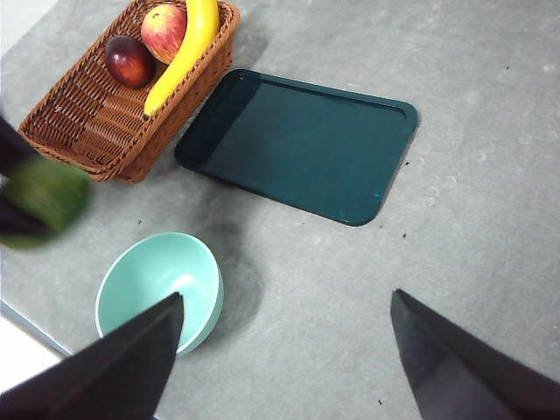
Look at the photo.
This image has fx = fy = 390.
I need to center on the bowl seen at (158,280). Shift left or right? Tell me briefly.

The bowl seen at (158,280)? left.

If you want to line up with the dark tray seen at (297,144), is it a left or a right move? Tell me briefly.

Pretty sure it's right.

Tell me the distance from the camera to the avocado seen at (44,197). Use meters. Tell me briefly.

Its depth is about 0.225m.

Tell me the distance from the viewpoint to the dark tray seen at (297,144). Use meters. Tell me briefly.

Maybe 0.464m.

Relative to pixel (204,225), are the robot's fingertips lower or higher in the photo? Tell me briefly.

In the photo, the robot's fingertips appear lower than pixel (204,225).

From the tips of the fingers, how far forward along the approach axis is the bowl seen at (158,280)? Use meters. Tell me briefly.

The bowl seen at (158,280) is 0.260m ahead.

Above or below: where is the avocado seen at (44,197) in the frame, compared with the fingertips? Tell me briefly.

In the frame, the avocado seen at (44,197) is above the fingertips.

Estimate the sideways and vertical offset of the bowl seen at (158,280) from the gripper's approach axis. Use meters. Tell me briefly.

Go 0.137m left and 0.151m down.

